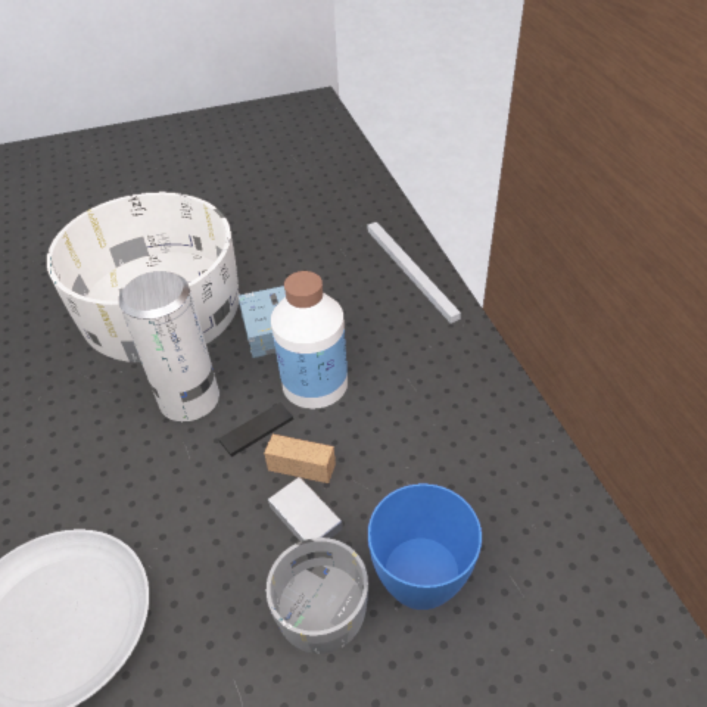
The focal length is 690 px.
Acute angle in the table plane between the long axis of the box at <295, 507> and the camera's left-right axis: 50 deg
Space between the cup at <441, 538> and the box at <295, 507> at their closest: 4 cm
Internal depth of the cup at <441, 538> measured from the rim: 6 cm
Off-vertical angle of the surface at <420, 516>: 12 deg
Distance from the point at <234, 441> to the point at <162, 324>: 12 cm
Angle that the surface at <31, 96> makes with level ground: 90 deg
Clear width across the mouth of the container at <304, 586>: 6 cm
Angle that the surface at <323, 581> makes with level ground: 0 deg
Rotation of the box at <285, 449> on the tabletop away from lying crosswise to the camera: 16 deg
